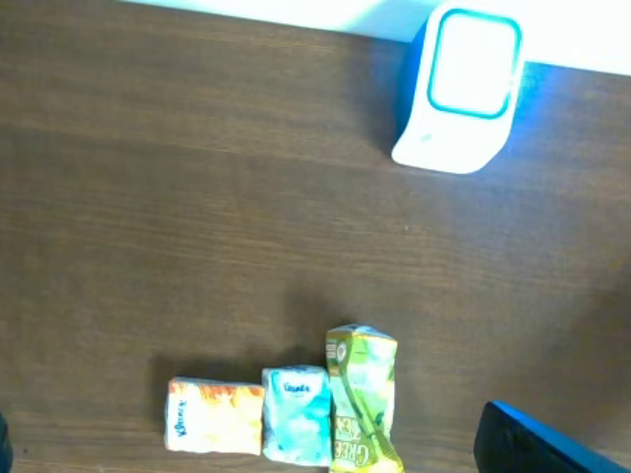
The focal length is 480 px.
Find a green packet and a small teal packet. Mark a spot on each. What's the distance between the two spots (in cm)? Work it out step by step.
Green packet: at (367, 467), depth: about 34.9 cm
Small teal packet: at (298, 399), depth: about 36.9 cm
Offset across the image: about 6.7 cm
Depth offset = 36.9 - 34.9 = 2.0 cm
Distance = sqrt(offset across the image^2 + depth offset^2) = sqrt(6.7^2 + 2.0^2) = 7.0 cm
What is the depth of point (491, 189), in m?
0.465
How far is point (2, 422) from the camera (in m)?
0.094
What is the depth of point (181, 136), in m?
0.445
